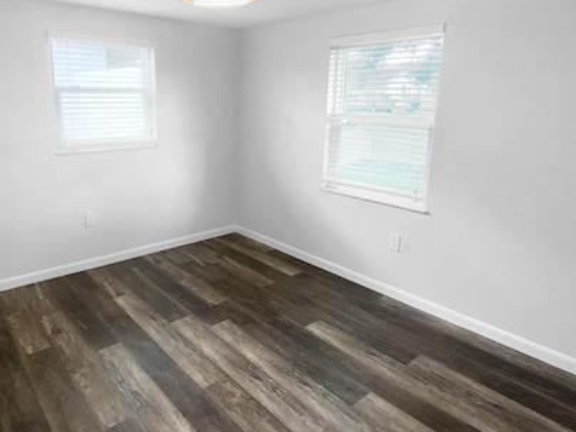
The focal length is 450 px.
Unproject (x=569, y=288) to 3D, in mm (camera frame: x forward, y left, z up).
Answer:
(2729, -1582, -427)

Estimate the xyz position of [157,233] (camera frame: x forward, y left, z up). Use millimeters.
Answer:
(4308, 1286, -174)

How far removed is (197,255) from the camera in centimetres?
426

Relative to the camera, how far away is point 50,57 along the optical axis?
130 inches

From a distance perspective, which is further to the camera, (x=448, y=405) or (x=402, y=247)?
(x=402, y=247)

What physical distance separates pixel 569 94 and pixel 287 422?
7.45 ft

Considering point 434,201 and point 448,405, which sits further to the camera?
point 434,201

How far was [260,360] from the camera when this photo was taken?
8.64 ft

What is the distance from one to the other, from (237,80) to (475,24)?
7.85 feet

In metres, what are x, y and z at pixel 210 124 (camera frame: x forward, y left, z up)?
(4.54, 0.79, 0.90)

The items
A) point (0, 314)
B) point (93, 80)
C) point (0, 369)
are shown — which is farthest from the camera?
point (93, 80)

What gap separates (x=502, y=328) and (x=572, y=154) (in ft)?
3.69

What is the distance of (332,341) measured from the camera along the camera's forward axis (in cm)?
291

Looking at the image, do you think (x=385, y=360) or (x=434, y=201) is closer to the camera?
(x=385, y=360)

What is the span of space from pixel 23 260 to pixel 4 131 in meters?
1.00

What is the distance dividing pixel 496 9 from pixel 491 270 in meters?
1.55

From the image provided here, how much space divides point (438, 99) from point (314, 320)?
1690 millimetres

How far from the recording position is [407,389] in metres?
2.46

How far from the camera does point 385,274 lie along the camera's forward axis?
11.9 ft

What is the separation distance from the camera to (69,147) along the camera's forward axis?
354 centimetres

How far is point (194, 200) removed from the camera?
4572 millimetres

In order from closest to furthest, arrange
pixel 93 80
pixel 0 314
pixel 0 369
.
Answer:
pixel 0 369 → pixel 0 314 → pixel 93 80

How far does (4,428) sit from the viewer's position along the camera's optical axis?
1.91 metres
